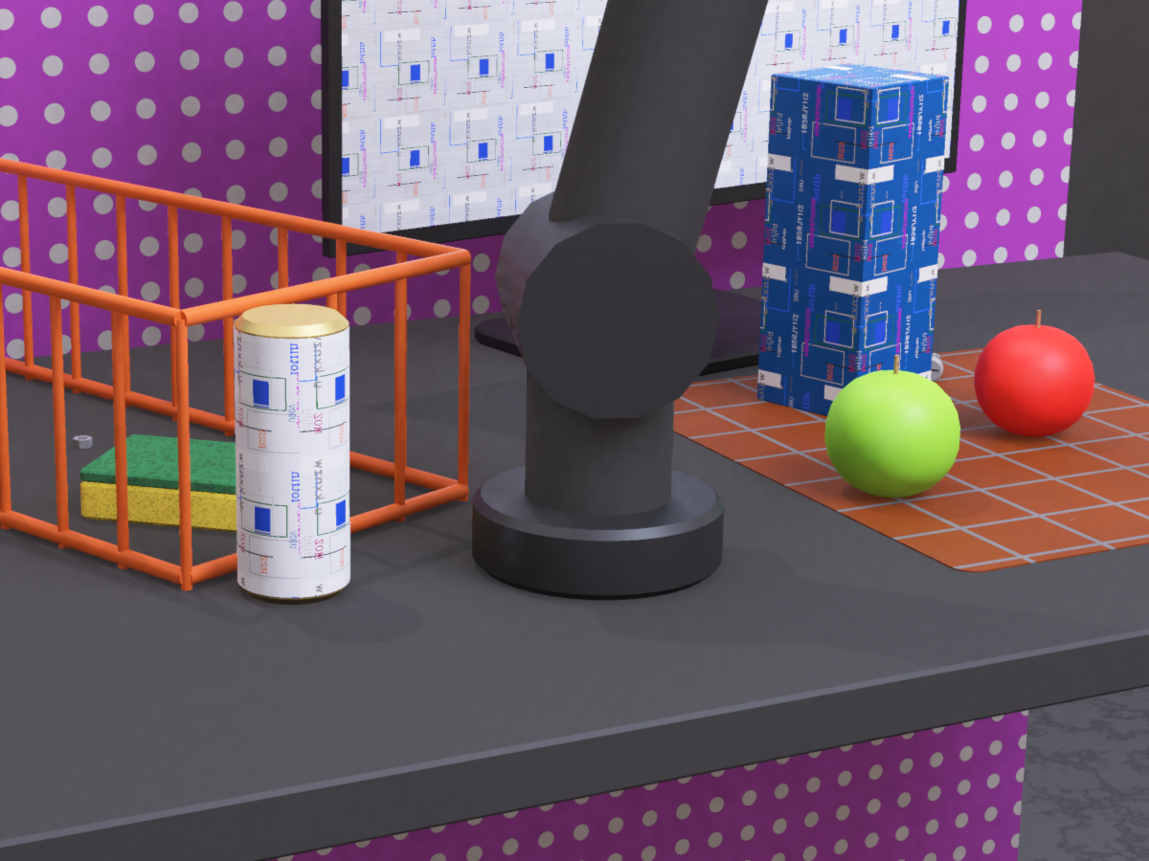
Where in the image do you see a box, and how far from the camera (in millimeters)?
(849, 229), 1483 millimeters

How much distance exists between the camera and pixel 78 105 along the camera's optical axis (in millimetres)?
1680

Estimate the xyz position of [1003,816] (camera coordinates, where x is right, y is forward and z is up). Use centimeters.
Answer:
(37.9, 223.3, -34.1)

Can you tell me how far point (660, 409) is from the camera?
47.66 inches

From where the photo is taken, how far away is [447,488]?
1334mm

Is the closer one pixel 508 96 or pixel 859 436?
pixel 859 436

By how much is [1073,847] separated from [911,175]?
161.7 cm

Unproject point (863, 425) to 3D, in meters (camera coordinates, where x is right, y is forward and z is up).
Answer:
(0.152, 1.334, 0.003)

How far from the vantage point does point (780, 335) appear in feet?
5.029

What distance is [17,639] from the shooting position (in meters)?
1.132

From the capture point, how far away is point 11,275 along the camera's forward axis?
123.6 cm

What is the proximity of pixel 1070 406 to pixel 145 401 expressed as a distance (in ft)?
1.775

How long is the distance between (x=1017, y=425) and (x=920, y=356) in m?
0.099

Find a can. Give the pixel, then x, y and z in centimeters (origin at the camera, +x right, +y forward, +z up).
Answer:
[292,452], at (-12.9, 115.9, -1.0)

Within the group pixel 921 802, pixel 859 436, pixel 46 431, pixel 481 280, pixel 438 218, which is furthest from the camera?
pixel 921 802

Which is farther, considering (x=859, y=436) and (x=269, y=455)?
(x=859, y=436)

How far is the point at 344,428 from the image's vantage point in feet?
3.853

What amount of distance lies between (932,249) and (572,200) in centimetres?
41.0

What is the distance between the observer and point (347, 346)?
3.832ft
